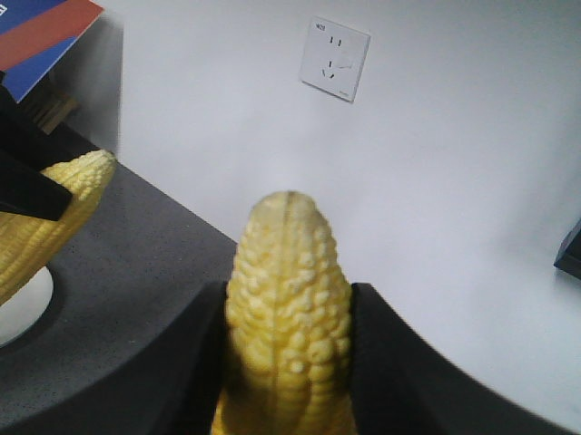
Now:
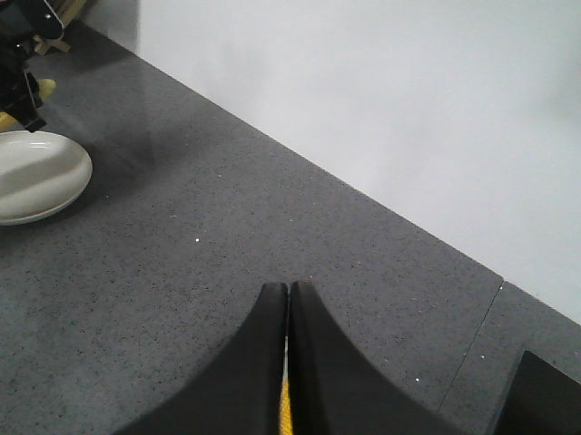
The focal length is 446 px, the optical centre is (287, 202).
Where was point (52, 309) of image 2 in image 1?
out of view
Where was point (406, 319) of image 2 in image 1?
out of view
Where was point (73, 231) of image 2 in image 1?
[27, 360]
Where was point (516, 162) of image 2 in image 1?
[473, 294]
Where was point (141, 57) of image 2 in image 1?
[121, 164]
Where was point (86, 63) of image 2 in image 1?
hidden
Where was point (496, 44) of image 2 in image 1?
[445, 187]
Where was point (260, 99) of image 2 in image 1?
[231, 211]
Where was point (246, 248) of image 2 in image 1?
hidden
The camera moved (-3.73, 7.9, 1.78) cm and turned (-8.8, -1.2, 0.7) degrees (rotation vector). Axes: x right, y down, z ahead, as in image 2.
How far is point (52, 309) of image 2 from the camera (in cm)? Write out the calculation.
Same point in image 1: out of view, so can't triangulate
Depth by eye ~ 50.9 cm
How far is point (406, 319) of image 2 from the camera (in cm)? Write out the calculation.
Same point in image 1: out of view, so can't triangulate
Depth by eye ~ 57.4 cm
